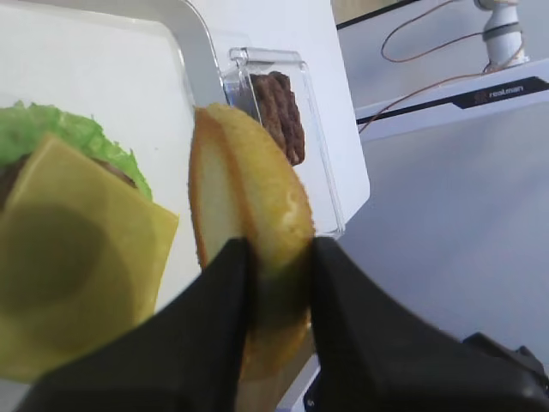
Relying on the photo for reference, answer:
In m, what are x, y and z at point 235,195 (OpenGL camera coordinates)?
(-0.012, -0.003, -0.120)

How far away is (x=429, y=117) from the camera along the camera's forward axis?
3.662 ft

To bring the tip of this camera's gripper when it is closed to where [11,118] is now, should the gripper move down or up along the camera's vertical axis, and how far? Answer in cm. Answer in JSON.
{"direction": "up", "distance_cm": 5.7}

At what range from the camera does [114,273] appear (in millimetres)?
174

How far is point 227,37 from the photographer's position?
0.40 m

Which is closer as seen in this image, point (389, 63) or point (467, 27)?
point (467, 27)

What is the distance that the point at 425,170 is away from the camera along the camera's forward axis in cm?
162.0

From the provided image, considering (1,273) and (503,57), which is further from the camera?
(503,57)

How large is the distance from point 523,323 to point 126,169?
184.3 centimetres

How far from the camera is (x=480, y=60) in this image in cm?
125.1

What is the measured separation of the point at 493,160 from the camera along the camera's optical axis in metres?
1.52

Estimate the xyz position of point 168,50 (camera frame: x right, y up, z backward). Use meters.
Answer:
(-0.080, 0.101, -0.315)

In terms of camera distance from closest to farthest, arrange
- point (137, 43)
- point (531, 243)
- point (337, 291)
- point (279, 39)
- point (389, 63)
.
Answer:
point (337, 291)
point (137, 43)
point (279, 39)
point (389, 63)
point (531, 243)

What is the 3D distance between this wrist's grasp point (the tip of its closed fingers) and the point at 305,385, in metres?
0.45

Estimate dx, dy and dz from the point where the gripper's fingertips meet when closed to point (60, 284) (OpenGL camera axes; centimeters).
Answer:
(-8.0, -0.8, -3.4)

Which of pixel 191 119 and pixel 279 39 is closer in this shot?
pixel 191 119

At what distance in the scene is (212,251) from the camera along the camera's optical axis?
146 millimetres

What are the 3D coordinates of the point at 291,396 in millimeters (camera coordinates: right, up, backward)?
(18, -248, -498)

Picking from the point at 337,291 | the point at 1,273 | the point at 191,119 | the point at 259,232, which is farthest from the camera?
the point at 191,119

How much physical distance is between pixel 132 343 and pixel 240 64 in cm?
27.9

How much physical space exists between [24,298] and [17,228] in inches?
0.94

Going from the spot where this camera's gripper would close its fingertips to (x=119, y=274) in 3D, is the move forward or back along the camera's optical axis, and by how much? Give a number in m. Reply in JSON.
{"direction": "forward", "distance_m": 0.055}

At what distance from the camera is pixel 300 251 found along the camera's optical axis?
0.11 meters

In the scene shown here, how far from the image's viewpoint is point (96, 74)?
9.98 inches

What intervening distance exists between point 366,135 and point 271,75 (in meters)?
0.91

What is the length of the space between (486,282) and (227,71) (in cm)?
164.7

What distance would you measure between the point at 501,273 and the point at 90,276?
5.742ft
